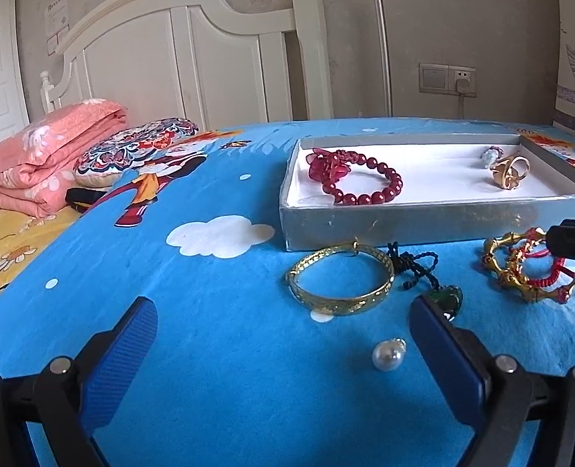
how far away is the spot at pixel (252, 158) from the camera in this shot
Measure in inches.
15.8

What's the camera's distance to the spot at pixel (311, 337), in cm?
15.0

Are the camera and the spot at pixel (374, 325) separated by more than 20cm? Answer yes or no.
no

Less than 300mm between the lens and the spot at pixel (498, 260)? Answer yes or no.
yes

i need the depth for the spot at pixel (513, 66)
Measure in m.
0.630

